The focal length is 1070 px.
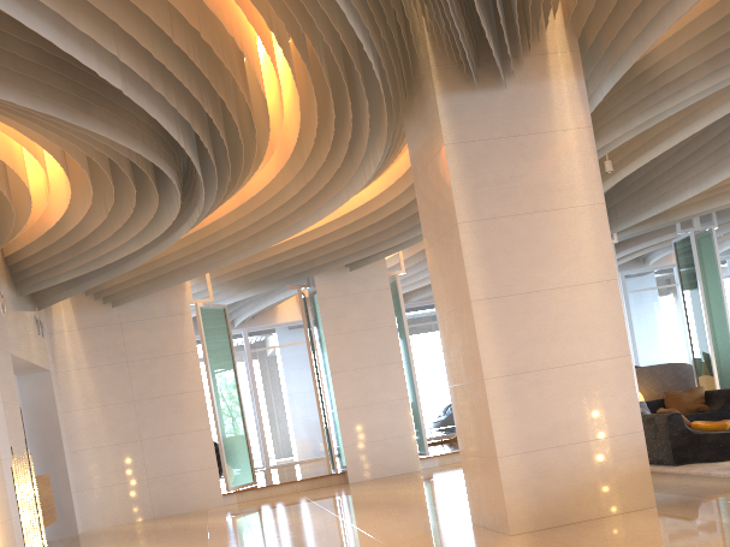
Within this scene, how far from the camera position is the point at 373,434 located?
1773 centimetres

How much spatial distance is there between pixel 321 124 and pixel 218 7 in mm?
3520

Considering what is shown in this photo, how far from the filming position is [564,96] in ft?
28.8

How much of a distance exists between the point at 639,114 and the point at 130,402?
10140 millimetres

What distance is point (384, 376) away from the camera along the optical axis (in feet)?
58.7

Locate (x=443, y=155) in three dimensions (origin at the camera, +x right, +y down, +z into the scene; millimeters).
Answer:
(624, -925, 8631)

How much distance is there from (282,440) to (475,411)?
16857mm

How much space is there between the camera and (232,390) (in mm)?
18453

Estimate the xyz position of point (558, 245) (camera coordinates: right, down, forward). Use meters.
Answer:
(1.55, -0.22, 8.58)

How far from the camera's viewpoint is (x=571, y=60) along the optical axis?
8830 millimetres

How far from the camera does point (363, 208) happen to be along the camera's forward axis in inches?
593

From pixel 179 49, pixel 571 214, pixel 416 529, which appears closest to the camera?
pixel 179 49

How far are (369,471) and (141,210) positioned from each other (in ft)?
23.8

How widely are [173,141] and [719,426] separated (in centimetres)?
629

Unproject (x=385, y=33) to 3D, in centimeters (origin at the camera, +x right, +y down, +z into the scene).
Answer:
(15, -168, 782)

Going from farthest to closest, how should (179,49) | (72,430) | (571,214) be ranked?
(72,430), (571,214), (179,49)

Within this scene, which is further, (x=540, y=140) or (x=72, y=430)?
(x=72, y=430)

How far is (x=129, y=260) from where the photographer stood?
14.1 m

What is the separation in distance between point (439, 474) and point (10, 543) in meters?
7.05

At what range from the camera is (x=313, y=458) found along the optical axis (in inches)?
986

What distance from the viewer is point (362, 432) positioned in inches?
697

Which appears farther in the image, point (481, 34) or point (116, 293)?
point (116, 293)

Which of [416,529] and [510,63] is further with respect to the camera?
[416,529]
